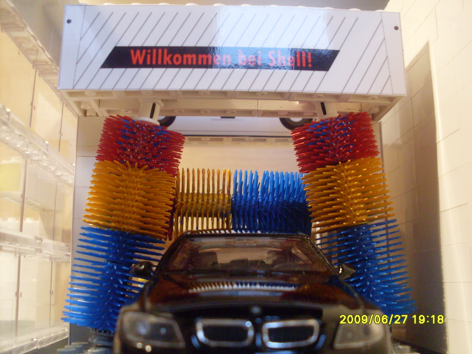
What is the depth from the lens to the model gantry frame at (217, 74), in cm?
15.6
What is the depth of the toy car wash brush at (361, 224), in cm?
15.1
